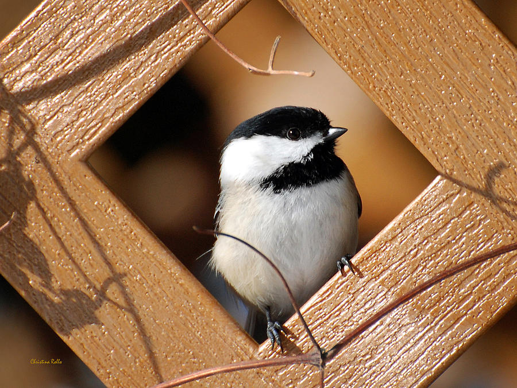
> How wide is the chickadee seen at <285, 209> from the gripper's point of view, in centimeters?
Roughly 5.0 cm
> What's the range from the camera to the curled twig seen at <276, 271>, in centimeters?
Roughly 20.4 cm
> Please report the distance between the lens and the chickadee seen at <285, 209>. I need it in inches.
Roughly 10.6 in
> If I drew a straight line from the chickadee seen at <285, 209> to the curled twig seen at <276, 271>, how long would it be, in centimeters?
Roughly 6.6 cm
